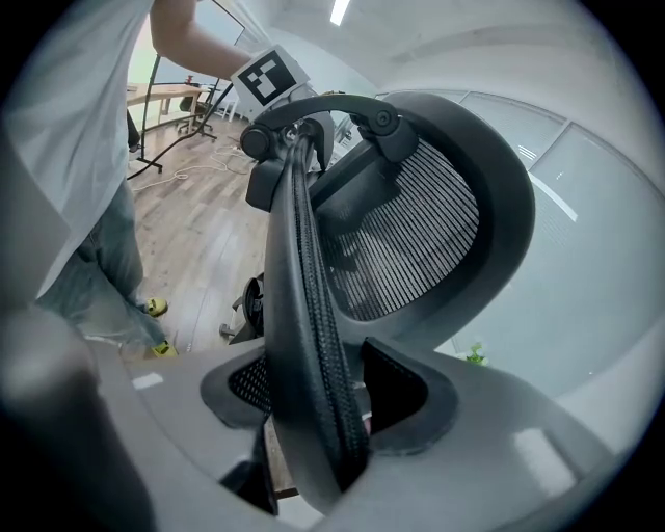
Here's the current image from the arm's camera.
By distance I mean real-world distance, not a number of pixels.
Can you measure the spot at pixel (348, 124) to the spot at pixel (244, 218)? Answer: 2782 mm
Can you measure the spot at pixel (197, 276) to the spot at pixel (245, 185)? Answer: 1253 mm
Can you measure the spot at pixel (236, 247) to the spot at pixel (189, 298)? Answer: 515 mm
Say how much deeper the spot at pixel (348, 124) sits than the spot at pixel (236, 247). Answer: 1340 mm
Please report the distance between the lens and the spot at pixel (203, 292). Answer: 806 mm
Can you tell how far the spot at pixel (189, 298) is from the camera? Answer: 734 mm
